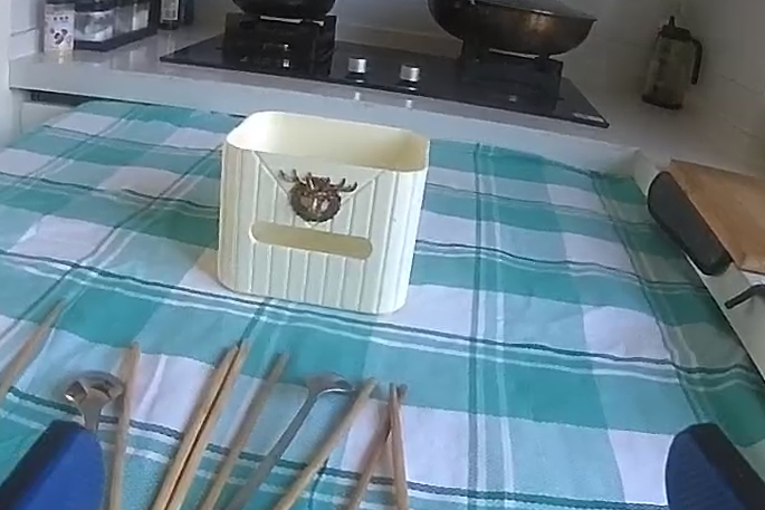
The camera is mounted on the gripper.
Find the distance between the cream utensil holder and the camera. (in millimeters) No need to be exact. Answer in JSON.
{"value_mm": 528}

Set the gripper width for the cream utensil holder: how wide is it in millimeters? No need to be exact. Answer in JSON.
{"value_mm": 157}

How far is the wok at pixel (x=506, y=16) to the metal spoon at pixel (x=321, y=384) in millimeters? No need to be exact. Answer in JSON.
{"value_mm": 829}

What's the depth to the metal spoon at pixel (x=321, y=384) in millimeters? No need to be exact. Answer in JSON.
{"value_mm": 455}

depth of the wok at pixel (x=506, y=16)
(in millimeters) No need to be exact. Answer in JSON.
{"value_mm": 1102}

